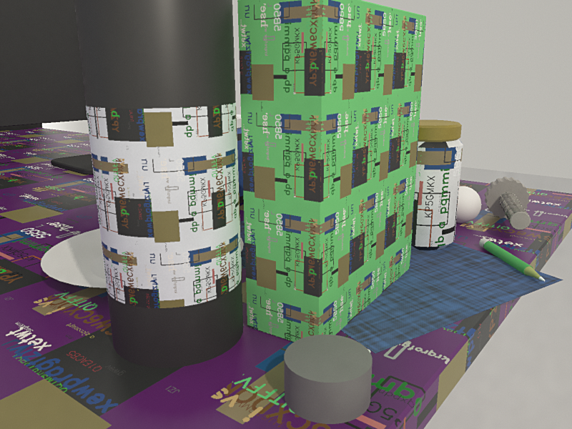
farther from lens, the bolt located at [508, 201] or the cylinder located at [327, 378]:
the bolt
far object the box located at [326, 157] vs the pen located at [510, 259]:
the pen
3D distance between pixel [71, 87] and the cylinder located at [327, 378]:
817 mm
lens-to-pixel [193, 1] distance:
260 mm
